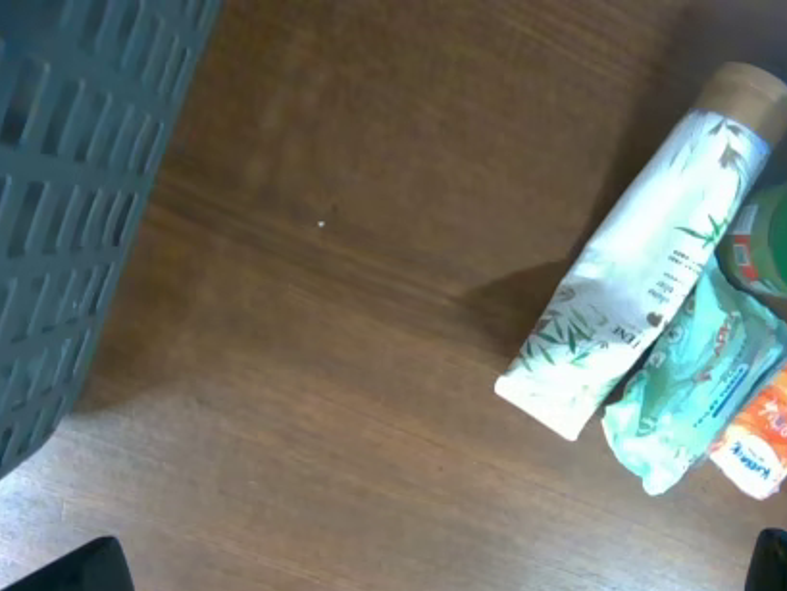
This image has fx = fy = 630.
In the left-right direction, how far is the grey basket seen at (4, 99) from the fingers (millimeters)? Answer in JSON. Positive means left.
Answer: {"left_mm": 122}
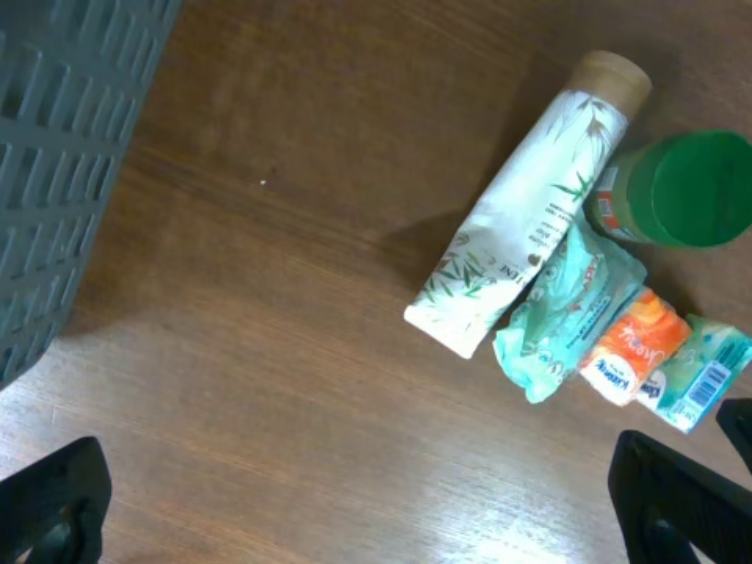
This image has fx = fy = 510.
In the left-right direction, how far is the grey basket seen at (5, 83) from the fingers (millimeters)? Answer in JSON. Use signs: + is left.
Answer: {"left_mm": 121}
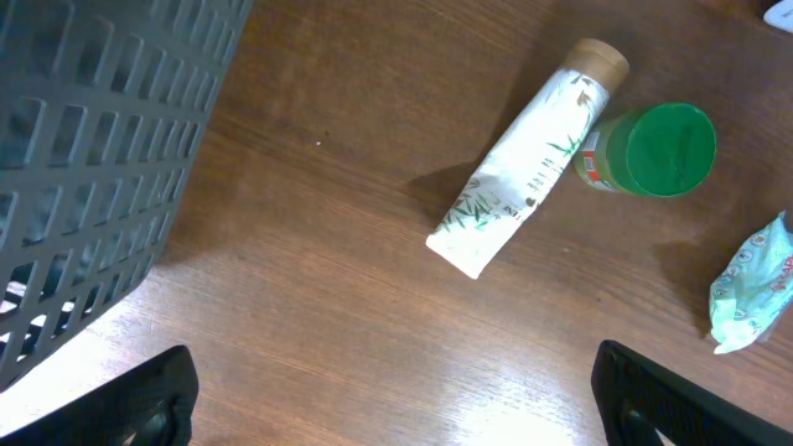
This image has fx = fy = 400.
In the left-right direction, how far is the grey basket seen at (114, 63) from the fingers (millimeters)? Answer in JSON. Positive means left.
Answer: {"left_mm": 125}
